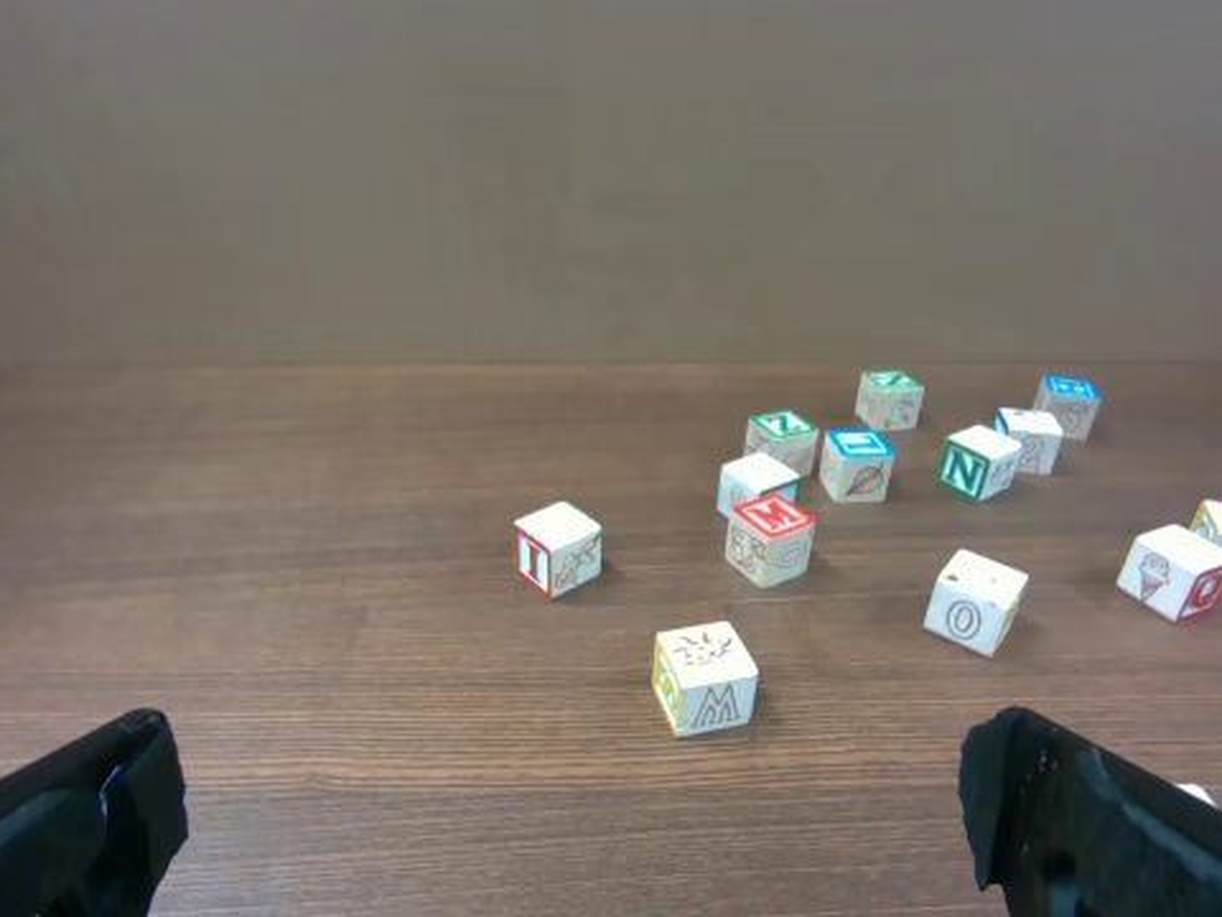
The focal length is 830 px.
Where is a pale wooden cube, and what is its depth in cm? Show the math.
Pixel: (706, 676)
Edges: (695, 628), (716, 730)
Size in the image = √((716 − 695)² + (730 − 628)²) = 104 px
True size ≈ 3.9 cm
Distance = focal length × true size ÷ size in the image = 830 × 3.9 ÷ 104 = 31.1 cm
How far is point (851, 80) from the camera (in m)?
0.54
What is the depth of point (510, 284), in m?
0.60
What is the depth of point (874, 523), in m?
0.44
